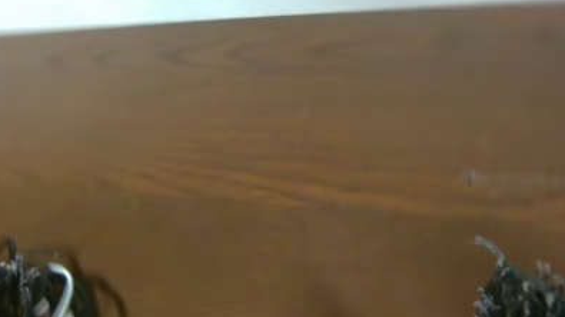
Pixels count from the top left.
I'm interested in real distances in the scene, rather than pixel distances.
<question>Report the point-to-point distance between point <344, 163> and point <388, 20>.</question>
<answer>26.2 cm.</answer>
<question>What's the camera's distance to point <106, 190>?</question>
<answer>39.8 cm.</answer>
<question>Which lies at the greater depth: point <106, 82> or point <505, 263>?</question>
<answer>Point <106, 82>.</answer>
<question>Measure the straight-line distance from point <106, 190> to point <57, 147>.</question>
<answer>10.9 cm.</answer>
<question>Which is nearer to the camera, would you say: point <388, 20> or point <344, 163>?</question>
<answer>Point <344, 163>.</answer>
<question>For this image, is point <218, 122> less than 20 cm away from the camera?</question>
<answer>No.</answer>
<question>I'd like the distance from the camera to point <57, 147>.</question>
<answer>46.3 cm.</answer>
